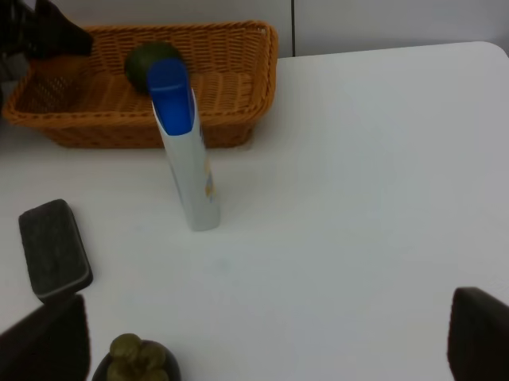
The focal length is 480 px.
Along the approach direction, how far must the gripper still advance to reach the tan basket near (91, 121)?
389 millimetres ahead.
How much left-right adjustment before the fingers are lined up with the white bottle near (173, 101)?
Just about 55 millimetres to the left.
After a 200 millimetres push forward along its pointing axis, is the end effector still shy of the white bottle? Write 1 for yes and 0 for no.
1
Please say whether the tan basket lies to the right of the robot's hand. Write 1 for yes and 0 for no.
0
